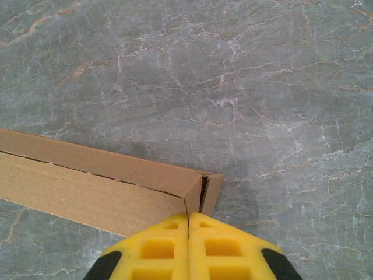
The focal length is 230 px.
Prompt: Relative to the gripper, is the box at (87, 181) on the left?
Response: Yep.

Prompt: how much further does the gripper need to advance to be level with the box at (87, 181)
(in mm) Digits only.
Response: 24

